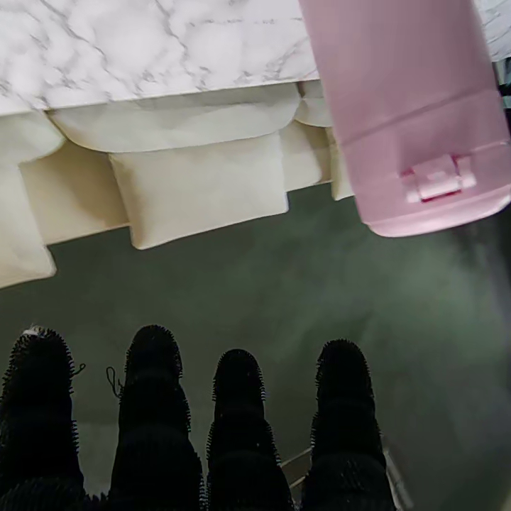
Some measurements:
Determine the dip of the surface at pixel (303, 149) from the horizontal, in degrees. Around 84°
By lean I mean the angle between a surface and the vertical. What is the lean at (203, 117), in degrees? Around 11°
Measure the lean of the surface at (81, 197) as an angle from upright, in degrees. Around 2°
